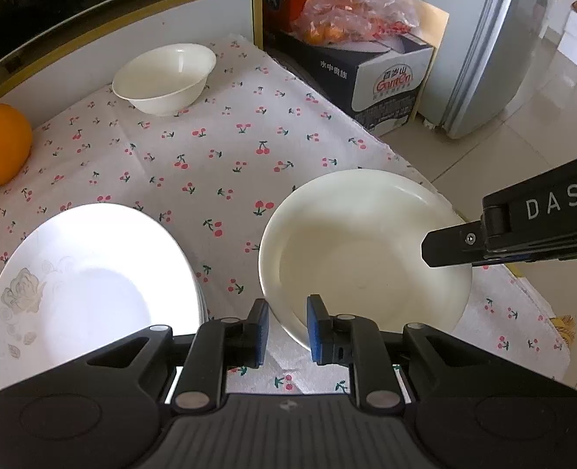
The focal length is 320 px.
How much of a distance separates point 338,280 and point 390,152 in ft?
0.508

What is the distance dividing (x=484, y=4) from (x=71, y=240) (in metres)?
0.749

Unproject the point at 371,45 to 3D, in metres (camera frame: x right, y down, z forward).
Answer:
(0.163, -0.371, 0.547)

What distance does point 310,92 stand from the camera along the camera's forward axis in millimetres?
330

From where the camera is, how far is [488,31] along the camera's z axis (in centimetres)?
46.1

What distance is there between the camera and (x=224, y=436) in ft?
0.162

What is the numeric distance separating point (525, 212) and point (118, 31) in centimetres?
45.8

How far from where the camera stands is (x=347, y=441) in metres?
0.048

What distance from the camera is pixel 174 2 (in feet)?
1.102

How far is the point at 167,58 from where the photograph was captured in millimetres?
319

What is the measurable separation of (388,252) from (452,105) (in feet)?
2.159

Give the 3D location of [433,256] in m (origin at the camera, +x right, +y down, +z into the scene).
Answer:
(0.071, 0.011, 0.148)

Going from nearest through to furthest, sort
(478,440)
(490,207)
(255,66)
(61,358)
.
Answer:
(478,440)
(490,207)
(61,358)
(255,66)

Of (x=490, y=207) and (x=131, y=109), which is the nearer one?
(x=490, y=207)

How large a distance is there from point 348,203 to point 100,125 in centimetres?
29.4

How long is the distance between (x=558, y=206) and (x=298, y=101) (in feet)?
0.954

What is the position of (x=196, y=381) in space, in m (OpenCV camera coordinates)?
(-0.021, 0.033, 0.066)

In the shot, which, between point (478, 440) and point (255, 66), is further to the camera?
point (255, 66)

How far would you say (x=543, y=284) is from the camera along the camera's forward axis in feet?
1.910

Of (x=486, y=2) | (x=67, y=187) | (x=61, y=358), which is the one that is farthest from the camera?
(x=486, y=2)

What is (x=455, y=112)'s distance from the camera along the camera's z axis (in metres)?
0.662

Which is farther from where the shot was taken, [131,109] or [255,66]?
[255,66]

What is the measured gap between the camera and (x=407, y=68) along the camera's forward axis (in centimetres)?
58.1
